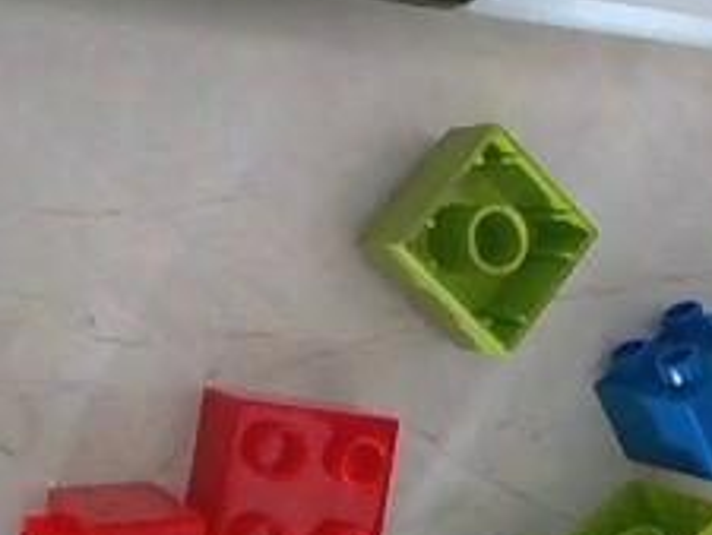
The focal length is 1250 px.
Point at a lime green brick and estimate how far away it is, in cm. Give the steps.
Location: (479, 235)
Endpoints: (416, 175), (549, 302)
Size in pixels = √((549 − 416)² + (302 − 175)²) = 184 px
Real size ≈ 3.5 cm
Distance from the camera = focal length × real size ÷ size in pixels = 1250 × 3.5 ÷ 184 = 23.8 cm
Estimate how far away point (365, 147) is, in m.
0.249
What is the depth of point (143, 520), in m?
0.195
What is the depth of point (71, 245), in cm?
22.2
